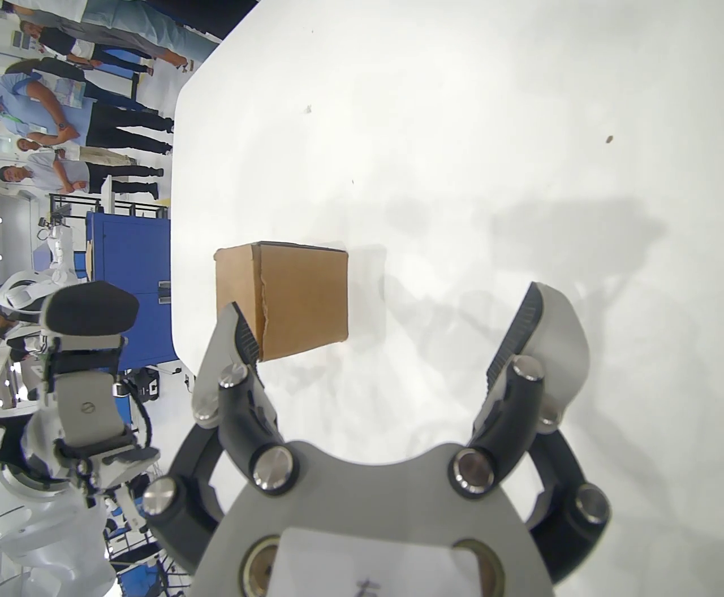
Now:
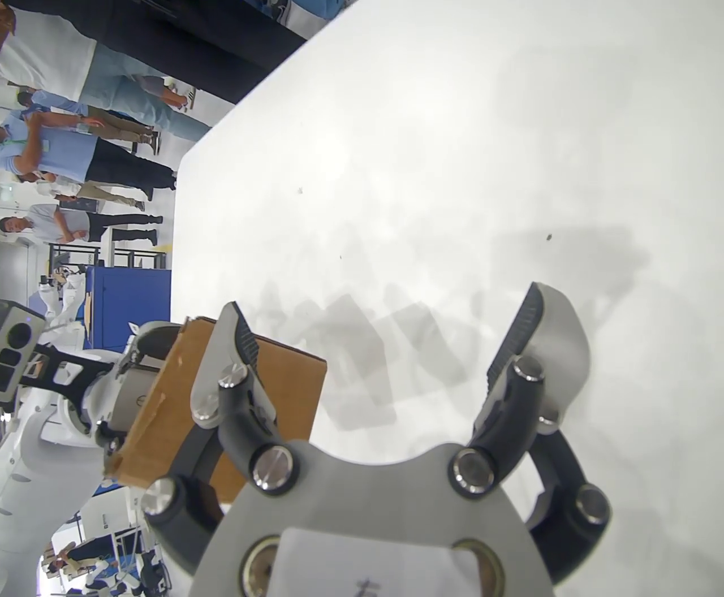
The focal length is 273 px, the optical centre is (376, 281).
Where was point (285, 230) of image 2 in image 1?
[291, 157]
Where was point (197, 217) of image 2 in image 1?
[196, 154]
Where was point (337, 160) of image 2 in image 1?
[354, 67]
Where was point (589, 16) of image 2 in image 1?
out of view
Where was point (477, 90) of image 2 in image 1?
out of view
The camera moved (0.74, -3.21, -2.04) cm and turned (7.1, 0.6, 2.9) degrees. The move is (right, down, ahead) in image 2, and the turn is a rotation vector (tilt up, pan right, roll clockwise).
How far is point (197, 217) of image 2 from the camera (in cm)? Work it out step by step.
Same point in image 1: (196, 154)
Lens distortion: too large to triangulate
Depth by eye ≈ 53.4 cm
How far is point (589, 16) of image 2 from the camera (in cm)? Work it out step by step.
Same point in image 1: out of view, so can't triangulate
Depth by eye ≈ 14.3 cm
